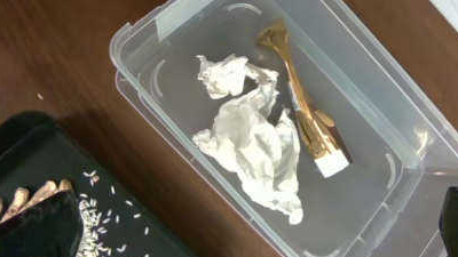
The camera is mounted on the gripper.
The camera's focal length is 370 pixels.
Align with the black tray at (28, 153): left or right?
Left
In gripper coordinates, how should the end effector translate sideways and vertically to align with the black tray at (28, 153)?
Left: 0.215 m and down: 0.136 m
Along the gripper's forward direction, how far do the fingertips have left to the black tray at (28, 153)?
0.199 m
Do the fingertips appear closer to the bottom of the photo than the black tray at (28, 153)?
Yes
